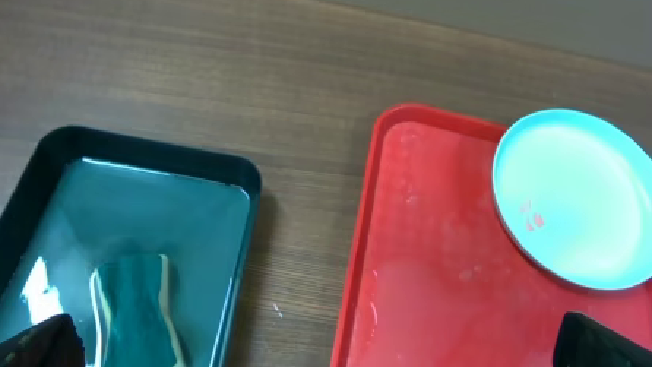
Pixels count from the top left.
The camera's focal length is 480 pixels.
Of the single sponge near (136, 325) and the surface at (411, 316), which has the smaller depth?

the single sponge near (136, 325)

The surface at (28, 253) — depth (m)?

around 0.373 m

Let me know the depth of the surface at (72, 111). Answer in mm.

around 445 mm

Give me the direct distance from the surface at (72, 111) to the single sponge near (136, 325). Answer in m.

around 0.227 m

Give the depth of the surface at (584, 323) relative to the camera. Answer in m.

around 0.087 m

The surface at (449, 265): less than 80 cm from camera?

yep

